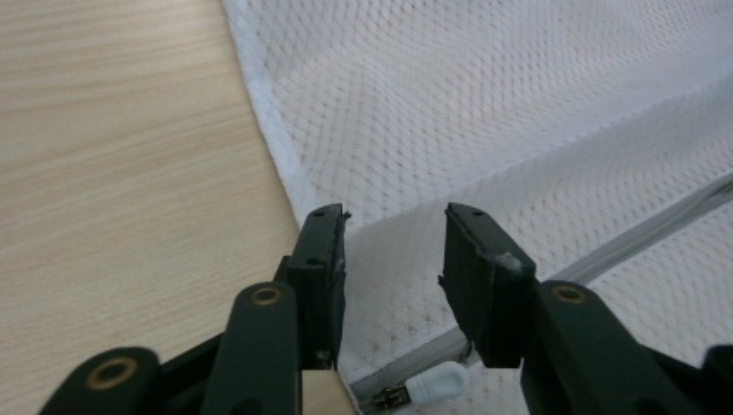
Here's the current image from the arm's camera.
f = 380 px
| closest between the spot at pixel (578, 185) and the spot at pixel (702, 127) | The spot at pixel (578, 185) |
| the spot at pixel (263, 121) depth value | 17.2 cm |
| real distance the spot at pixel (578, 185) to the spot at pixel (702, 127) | 9.8 cm |
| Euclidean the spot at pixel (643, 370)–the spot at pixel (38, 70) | 22.6 cm |
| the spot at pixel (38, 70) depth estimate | 16.1 cm |
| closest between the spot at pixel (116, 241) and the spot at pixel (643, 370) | The spot at pixel (643, 370) |
